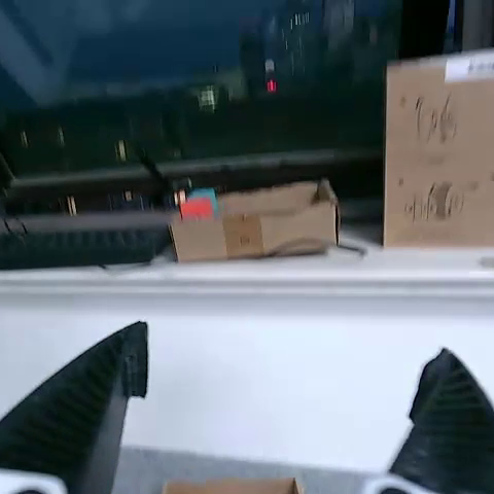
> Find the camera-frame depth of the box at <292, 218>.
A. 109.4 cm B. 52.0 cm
B. 52.0 cm
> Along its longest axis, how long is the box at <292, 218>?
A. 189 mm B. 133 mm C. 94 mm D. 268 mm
A. 189 mm
